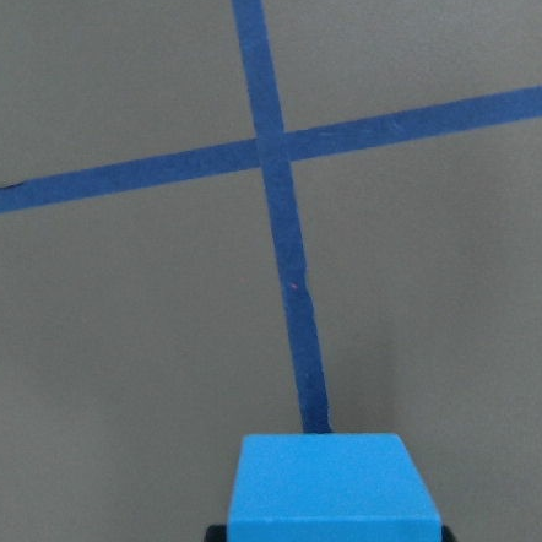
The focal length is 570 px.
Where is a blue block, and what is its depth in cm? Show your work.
Pixel: (309, 487)
Endpoints: (234, 488), (426, 488)
Span in the image = 426 - 234 = 192 px
Actual span ≈ 4.5 cm
Distance from the camera = focal length × actual span / span in the image = 570 × 4.5 / 192 = 13.4 cm
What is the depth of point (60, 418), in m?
0.20
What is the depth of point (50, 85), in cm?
19.8
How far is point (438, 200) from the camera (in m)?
0.18
